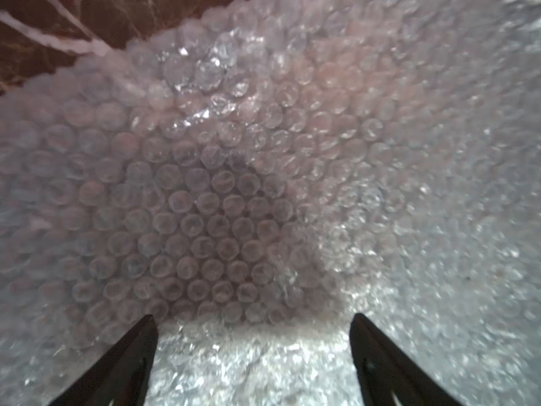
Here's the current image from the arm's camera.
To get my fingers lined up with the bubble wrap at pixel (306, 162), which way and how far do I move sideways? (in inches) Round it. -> 1 right
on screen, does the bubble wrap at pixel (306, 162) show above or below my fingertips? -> above
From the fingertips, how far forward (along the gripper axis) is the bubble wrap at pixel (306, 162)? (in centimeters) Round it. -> 4
